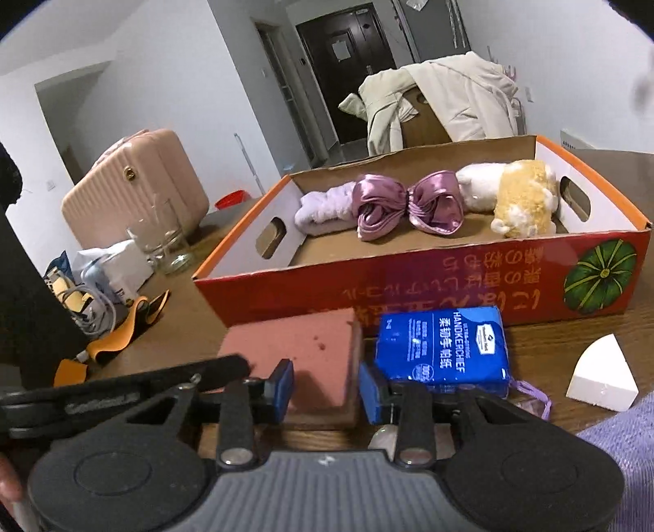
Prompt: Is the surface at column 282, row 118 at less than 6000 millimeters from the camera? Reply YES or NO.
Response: YES

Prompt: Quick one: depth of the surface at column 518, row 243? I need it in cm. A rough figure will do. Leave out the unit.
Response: 14

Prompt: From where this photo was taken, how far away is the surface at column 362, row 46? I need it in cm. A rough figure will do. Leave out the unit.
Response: 323

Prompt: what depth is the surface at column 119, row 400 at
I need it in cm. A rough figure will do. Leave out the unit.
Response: 10

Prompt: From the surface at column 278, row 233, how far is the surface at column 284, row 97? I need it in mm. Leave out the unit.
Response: 3412

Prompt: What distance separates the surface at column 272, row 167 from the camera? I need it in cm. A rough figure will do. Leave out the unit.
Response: 261

